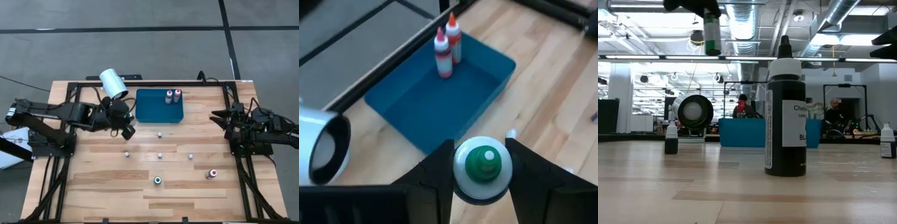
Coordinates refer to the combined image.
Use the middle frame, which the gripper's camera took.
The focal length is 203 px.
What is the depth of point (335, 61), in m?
1.548
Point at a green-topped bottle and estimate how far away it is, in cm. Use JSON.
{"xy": [482, 163], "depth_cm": 8.0}
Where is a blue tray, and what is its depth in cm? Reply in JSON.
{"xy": [415, 106], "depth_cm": 44.1}
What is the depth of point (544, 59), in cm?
49.6
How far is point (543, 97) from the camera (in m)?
0.446
